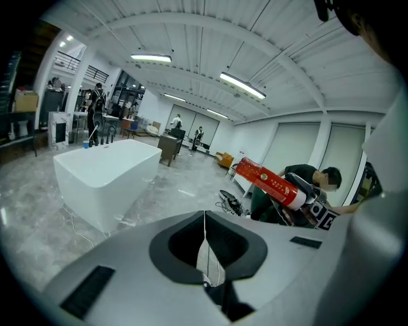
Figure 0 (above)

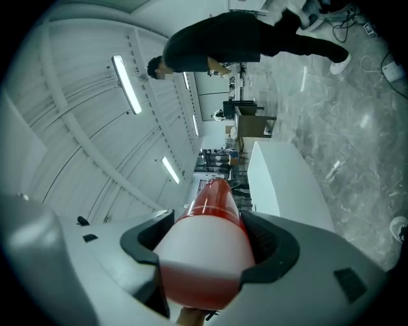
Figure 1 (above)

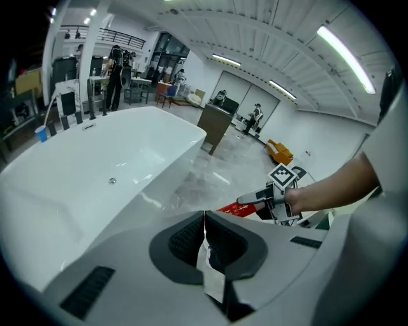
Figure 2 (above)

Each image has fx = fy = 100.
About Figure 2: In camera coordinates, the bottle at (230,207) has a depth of 0.29 m.
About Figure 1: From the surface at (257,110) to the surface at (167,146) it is 3.04 m.
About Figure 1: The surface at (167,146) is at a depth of 3.04 m.
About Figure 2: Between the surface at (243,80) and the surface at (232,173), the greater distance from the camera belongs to the surface at (243,80).
